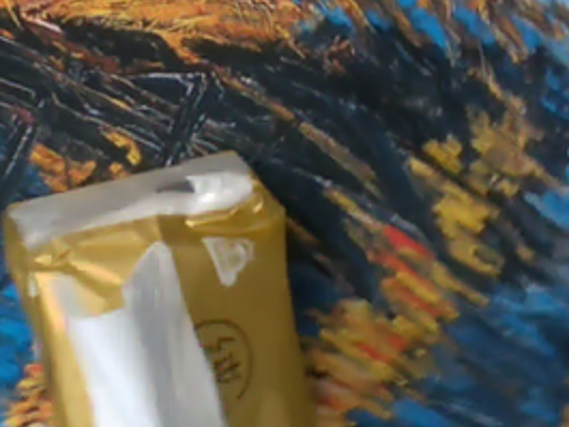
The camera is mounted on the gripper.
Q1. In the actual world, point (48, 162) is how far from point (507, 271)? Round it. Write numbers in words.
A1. Twenty centimetres.

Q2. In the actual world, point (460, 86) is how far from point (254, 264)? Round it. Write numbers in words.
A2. Twelve centimetres.

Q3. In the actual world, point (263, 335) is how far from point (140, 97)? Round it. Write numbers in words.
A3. Ten centimetres.

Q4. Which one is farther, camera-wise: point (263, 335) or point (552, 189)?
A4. Point (552, 189).

